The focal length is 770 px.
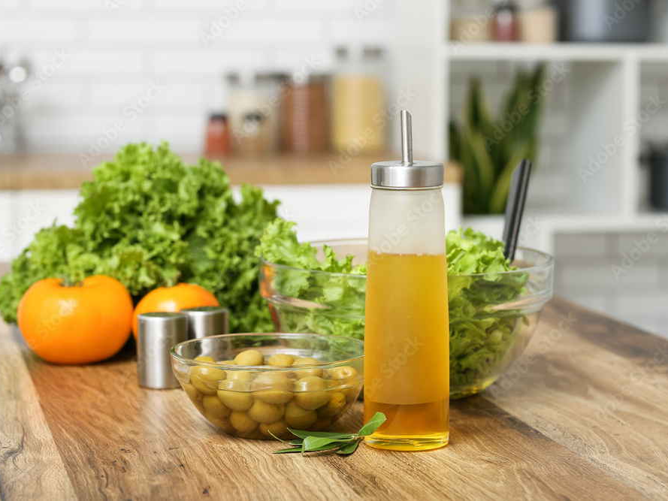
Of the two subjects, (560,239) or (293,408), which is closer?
(293,408)

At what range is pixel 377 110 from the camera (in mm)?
2798

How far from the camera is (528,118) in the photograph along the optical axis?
8.50 ft

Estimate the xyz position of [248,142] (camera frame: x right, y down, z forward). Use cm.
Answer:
(-30, -38, 271)

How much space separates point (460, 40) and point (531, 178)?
73 centimetres

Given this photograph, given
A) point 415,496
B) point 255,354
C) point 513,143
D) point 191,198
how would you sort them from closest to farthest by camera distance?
1. point 415,496
2. point 255,354
3. point 191,198
4. point 513,143

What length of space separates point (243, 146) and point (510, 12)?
101 centimetres

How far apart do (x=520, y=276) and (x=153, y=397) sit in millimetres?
417

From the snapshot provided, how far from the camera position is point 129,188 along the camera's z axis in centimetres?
100

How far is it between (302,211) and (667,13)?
5.35ft

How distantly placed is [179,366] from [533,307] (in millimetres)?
377

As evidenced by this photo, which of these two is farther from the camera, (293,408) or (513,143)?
(513,143)

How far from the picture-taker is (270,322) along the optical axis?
1076mm

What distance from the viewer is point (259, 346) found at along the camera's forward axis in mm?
814

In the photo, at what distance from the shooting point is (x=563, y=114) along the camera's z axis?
2.98 meters

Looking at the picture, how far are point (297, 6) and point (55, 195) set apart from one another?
1234 millimetres

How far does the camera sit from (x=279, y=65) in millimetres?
2928

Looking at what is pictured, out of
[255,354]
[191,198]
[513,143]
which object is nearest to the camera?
[255,354]

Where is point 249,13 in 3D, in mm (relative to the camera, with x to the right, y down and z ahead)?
(-318, -888, 2889)

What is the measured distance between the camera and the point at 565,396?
85cm

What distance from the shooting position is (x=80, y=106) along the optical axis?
9.24 feet

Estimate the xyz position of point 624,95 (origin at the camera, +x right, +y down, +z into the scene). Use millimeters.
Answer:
(953, -510, 2547)

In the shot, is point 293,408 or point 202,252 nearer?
point 293,408
